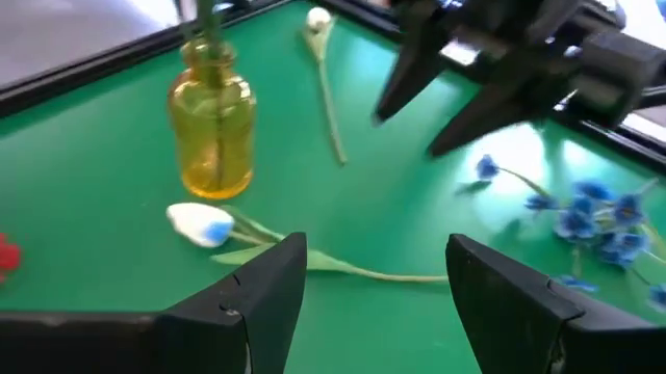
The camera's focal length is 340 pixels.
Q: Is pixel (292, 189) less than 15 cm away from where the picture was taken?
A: No.
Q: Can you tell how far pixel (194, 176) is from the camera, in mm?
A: 286 mm.
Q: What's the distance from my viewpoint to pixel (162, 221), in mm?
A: 280 mm.
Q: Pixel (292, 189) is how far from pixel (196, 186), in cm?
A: 9.0 cm.
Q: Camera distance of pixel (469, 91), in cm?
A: 55.3 cm.
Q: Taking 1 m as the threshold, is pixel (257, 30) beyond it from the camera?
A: No.
